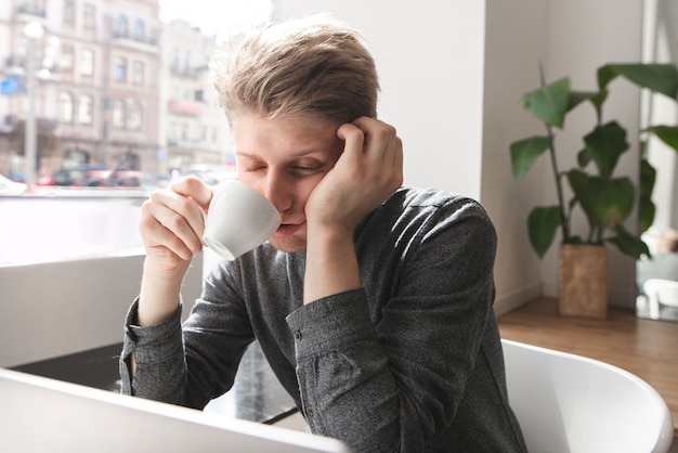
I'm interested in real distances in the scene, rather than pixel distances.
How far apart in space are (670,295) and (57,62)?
222 centimetres

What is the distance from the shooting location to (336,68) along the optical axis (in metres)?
0.92

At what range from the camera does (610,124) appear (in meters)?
2.35

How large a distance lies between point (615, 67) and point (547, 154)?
1.88 feet

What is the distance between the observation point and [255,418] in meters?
1.13

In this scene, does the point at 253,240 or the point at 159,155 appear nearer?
the point at 253,240

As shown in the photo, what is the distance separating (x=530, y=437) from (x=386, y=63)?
164 centimetres

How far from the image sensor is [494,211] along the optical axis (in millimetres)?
2350

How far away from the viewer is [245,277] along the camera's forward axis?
109cm

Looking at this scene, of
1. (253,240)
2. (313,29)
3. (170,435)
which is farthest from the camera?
(313,29)

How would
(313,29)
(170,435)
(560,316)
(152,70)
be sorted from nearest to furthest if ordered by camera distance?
(170,435) < (313,29) < (152,70) < (560,316)

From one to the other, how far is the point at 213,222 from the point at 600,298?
1.97 meters

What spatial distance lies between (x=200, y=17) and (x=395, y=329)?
66.3 inches

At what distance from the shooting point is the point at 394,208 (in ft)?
3.26

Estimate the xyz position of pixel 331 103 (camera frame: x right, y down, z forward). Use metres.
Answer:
(-0.01, -0.17, 0.90)

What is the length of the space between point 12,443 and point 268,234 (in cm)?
35

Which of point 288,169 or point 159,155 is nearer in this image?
point 288,169

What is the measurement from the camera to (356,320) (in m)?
0.76

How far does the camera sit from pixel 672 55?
2.43 m

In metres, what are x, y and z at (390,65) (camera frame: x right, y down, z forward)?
(0.19, -0.58, 2.36)

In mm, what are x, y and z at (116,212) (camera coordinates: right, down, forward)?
(-572, -35, 1672)

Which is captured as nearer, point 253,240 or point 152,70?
point 253,240

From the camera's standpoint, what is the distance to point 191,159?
6.88 ft
